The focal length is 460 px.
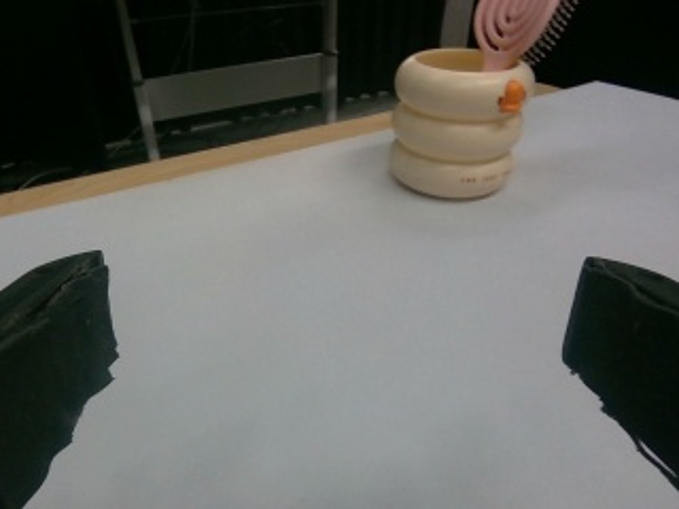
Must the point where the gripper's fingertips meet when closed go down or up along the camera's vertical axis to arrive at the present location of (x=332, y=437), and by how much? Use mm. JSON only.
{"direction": "down", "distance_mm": 73}

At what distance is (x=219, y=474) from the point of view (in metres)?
0.183

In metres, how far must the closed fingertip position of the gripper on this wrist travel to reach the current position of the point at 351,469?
0.112

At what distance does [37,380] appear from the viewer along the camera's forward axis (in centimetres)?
6.2

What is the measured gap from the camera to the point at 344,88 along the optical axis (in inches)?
92.59

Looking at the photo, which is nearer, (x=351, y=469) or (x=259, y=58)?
(x=351, y=469)

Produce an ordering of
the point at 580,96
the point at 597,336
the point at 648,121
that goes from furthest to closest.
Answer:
the point at 580,96, the point at 648,121, the point at 597,336

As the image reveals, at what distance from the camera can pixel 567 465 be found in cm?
19.7

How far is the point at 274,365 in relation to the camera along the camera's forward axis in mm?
232

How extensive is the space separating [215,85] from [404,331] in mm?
1633

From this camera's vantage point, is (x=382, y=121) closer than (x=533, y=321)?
No

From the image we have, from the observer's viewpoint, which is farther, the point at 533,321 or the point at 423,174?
the point at 423,174

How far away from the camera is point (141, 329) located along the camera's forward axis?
24.7 centimetres

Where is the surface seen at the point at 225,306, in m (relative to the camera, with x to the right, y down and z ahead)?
(-0.067, 0.031, 0.266)

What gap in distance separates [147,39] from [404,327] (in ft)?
5.675

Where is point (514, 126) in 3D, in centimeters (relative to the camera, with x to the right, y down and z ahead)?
(12.9, -9.5, 35.4)

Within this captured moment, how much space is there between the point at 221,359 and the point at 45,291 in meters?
0.173

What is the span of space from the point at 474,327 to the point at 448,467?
8.8 cm

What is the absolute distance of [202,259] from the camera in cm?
30.3

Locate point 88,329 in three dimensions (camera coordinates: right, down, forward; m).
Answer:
(-0.043, 0.013, 0.075)

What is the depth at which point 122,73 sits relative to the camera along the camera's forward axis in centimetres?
150.3

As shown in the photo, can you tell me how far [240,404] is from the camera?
0.212m

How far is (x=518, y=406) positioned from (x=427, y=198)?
0.199m

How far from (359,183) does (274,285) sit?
15.3cm

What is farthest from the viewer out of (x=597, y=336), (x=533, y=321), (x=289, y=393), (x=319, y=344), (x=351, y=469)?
(x=533, y=321)

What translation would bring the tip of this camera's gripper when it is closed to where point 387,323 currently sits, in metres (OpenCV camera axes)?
(0.027, 0.032, 0.148)

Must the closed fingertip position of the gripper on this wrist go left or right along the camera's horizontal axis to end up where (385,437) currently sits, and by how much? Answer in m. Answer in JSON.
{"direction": "right", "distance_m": 0.020}
